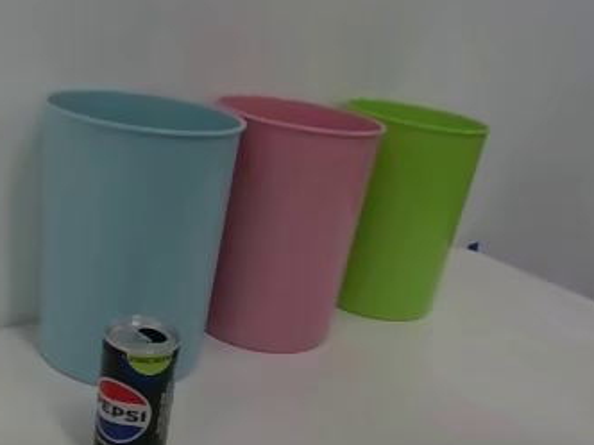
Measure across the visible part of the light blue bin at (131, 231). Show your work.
Real size ~ 26.4 cm
Opposite edges: (94, 384), (147, 95)
Size in pixels = sqrt((147 - 94)**2 + (384 - 95)**2) = 294 px
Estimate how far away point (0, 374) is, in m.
0.600
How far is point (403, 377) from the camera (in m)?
0.682
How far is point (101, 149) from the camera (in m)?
0.508
